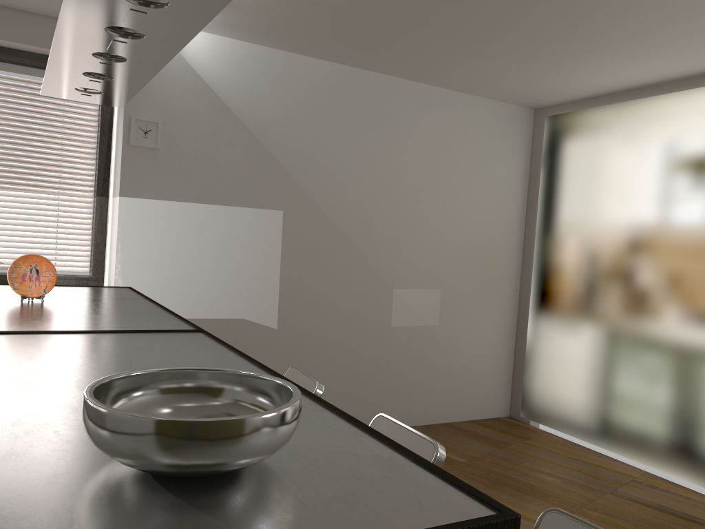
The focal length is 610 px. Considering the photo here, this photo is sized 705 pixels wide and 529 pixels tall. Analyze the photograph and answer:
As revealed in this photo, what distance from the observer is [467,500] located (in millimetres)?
830

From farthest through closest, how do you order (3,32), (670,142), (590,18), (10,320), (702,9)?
(670,142) > (3,32) > (590,18) > (702,9) > (10,320)

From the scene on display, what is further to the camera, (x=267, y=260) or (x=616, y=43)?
(x=267, y=260)

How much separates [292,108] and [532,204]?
2354 mm

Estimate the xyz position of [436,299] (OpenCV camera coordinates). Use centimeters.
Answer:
(69, 29, 502)

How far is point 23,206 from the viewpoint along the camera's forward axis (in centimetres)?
379

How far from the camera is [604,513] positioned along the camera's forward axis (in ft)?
11.6

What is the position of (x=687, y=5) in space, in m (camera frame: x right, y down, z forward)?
(1.66, -1.28, 3.02)

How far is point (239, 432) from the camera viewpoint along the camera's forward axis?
30.6 inches

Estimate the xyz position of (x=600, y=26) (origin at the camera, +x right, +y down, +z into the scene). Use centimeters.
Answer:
(137, -131, 337)

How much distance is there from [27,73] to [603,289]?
4244 millimetres

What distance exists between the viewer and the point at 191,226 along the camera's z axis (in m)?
4.00

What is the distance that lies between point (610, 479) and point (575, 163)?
242cm

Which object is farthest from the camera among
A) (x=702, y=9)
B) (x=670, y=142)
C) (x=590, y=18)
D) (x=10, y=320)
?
(x=670, y=142)

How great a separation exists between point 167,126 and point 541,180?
3.14 m

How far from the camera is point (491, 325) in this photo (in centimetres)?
534

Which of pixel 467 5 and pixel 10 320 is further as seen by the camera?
pixel 467 5

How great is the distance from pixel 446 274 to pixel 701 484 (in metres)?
2.28

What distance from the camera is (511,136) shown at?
17.4 feet

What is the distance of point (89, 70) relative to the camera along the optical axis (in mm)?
2080

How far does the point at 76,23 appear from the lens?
160 cm

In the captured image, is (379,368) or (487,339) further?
(487,339)

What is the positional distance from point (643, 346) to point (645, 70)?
1904 millimetres
